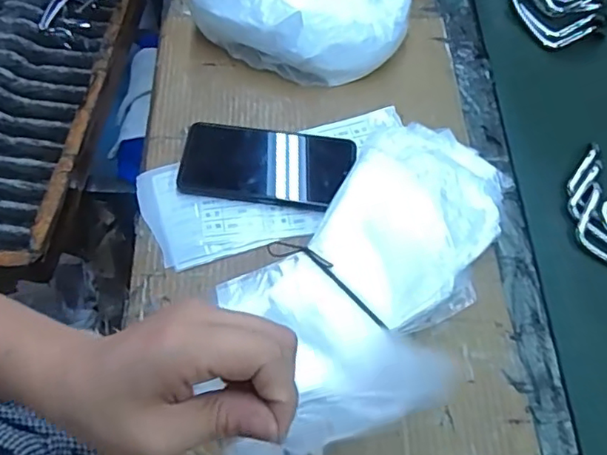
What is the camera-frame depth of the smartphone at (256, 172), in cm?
55.3
